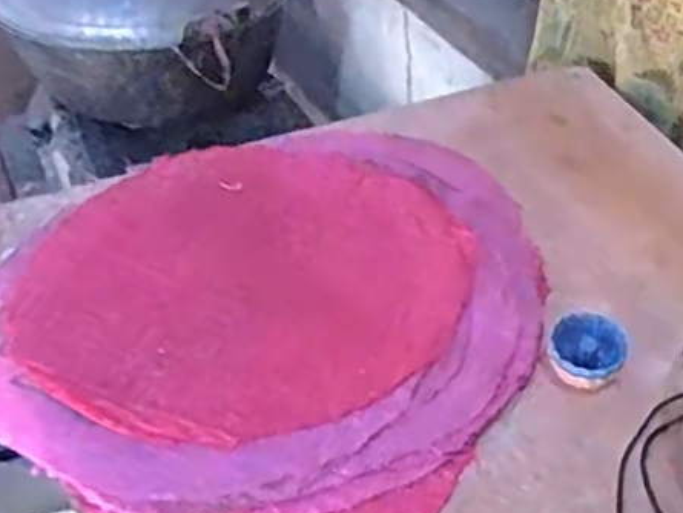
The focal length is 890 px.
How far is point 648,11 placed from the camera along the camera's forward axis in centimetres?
98.6

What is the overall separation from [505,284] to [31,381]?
365mm

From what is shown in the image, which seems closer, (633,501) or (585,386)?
(633,501)

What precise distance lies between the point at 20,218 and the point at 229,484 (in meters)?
0.381

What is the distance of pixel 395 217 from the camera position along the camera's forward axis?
833 mm

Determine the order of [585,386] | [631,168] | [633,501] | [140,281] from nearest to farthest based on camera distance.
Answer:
[633,501]
[585,386]
[140,281]
[631,168]

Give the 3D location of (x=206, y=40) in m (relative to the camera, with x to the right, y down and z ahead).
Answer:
(-0.190, -0.332, 1.471)

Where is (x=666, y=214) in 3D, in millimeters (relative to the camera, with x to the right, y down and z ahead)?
(326, -43, 849)

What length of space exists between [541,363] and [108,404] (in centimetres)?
32.2

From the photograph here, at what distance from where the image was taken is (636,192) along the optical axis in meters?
0.875

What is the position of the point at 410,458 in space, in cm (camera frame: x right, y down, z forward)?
(5.3, 14.5, 65.1)

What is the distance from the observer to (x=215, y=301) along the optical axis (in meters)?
0.783

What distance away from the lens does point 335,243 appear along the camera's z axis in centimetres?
81.8

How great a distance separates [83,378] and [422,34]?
98.0 centimetres

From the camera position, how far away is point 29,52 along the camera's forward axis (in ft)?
5.025

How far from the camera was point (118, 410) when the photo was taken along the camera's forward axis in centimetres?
70.6

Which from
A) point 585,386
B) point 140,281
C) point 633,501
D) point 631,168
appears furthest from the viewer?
point 631,168

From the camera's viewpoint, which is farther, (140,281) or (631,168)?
(631,168)

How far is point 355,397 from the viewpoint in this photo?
686mm

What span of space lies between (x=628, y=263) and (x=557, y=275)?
7.5 cm

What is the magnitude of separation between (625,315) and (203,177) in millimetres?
414

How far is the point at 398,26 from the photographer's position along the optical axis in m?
1.617

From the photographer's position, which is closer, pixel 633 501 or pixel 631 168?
pixel 633 501
